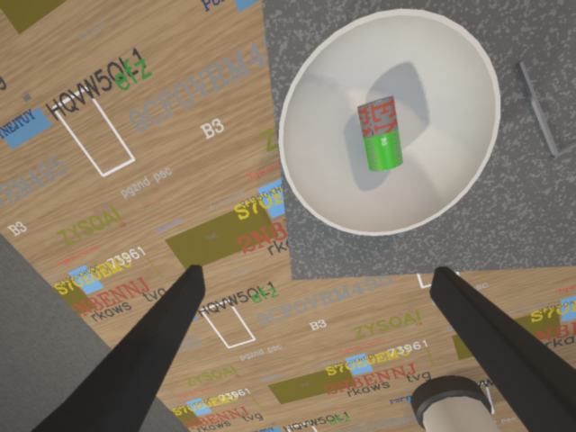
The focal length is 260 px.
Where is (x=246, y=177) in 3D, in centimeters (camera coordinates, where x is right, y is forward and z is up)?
(-3.8, 23.8, 3.5)

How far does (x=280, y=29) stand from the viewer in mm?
191

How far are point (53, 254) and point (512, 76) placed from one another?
45.6 cm

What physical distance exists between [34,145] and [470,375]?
0.535 m

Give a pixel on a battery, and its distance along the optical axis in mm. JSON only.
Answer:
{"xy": [381, 134], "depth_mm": 188}

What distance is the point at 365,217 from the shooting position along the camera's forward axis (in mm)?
218

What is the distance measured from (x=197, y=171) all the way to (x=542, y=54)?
0.284 meters

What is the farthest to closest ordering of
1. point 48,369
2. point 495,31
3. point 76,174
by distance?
point 48,369, point 76,174, point 495,31

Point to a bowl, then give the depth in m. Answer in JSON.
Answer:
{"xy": [428, 112], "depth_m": 0.202}

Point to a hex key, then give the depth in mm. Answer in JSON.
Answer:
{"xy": [540, 113], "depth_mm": 202}

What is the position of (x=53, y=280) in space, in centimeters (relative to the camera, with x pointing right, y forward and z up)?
(-26.6, 29.4, -7.3)

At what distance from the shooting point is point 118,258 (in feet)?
0.914

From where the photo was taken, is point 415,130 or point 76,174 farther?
point 76,174

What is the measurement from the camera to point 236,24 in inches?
7.58

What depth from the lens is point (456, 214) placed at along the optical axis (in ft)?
0.789

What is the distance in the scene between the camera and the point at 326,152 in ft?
0.721

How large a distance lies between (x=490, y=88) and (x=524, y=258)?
7.28 inches

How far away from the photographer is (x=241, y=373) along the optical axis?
0.340 metres

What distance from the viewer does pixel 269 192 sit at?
24.2 centimetres

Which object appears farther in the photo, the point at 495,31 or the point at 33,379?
the point at 33,379
